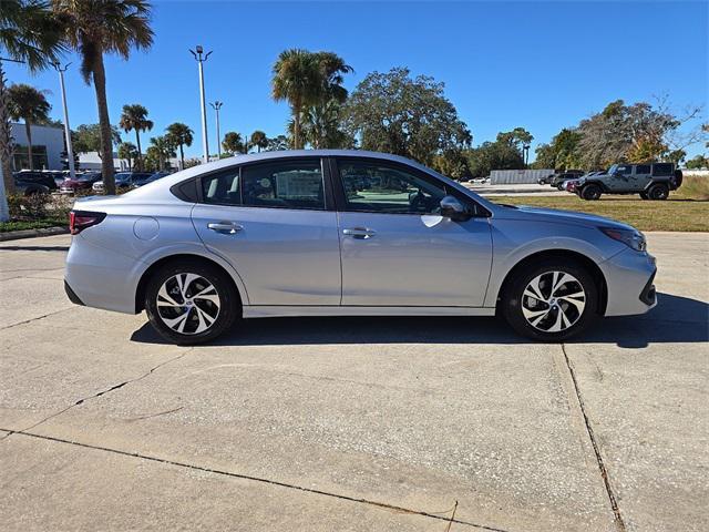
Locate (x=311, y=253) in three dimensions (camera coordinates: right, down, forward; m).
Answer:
(-0.35, -0.10, 4.08)

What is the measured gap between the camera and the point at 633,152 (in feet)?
172

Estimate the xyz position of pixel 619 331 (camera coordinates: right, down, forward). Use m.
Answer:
(2.44, 0.61, 4.56)

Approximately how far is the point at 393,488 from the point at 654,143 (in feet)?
196

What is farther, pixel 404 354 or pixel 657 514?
pixel 404 354

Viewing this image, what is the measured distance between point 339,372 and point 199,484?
1.44 metres

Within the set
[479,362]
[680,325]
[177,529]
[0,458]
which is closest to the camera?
[177,529]

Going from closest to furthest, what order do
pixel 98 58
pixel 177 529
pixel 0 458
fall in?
pixel 177 529 < pixel 0 458 < pixel 98 58

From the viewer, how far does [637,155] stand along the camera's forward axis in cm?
5072

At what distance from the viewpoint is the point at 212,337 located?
4242 mm

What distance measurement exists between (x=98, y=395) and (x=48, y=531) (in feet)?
4.49

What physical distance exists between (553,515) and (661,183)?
2693 centimetres

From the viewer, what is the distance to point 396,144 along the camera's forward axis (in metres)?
40.6

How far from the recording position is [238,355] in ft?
13.3

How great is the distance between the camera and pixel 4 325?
16.1 feet

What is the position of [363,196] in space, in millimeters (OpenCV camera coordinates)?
(80, -587, 4207)

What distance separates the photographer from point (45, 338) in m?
4.52

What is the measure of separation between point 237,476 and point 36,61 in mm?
18785

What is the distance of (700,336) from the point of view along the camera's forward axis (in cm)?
443

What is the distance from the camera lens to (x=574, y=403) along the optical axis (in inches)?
125

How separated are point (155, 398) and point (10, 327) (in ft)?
8.35

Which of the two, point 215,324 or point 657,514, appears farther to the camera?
point 215,324

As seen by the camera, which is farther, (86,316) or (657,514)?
(86,316)
